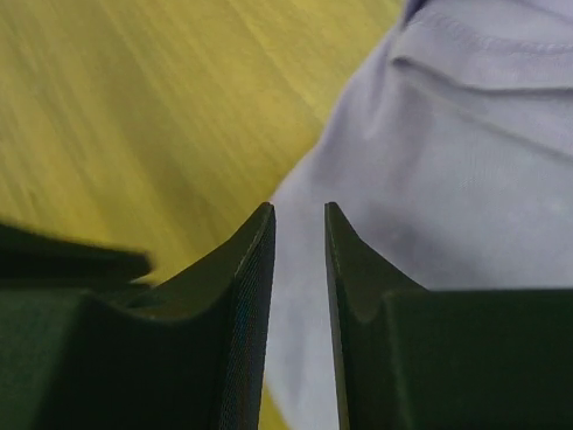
left/right shift for the lavender cloth near column 523, row 160:
Right: 70 millimeters
TCP advance needed to reach the lavender cloth near column 523, row 160:
8 millimeters
